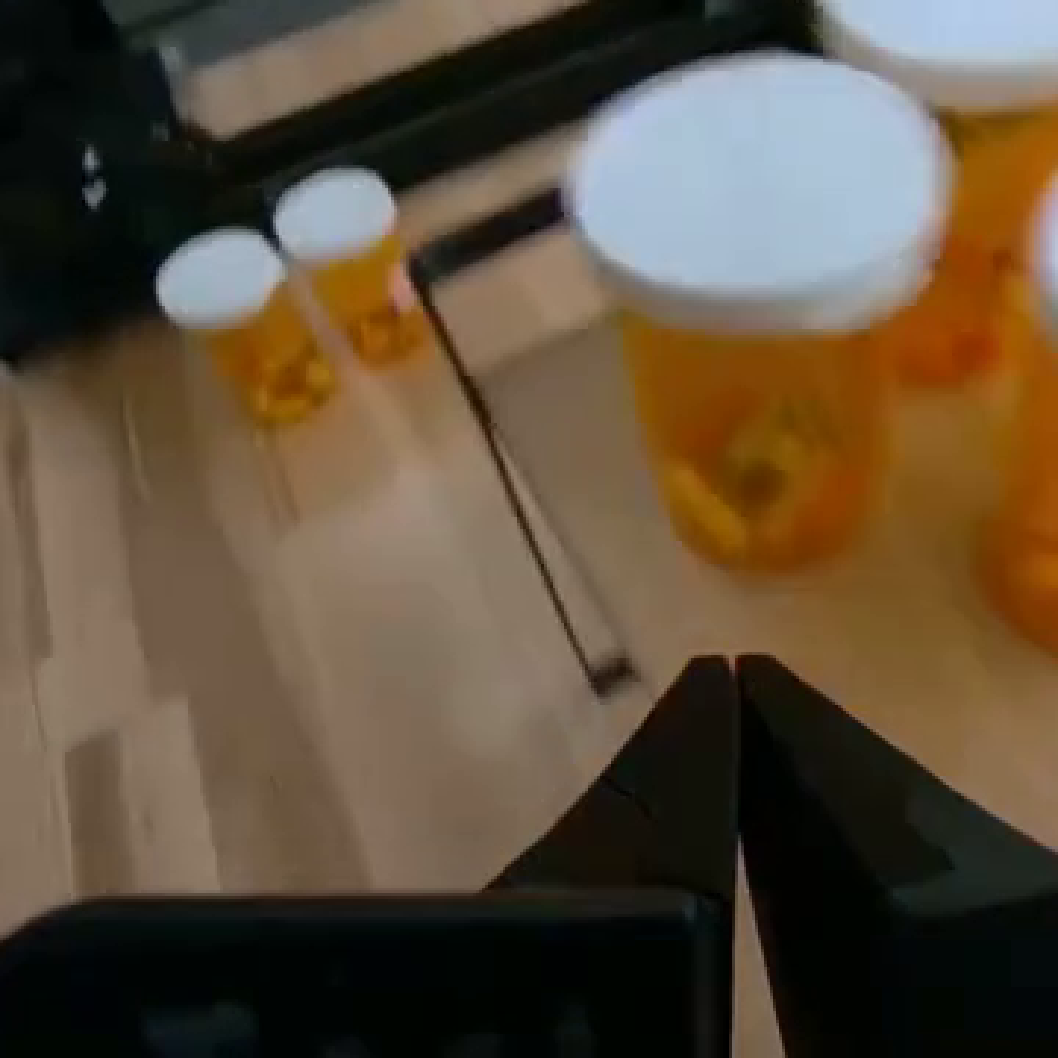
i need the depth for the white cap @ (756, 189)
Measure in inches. ~4.4 inches
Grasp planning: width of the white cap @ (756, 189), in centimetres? ~4.5 centimetres
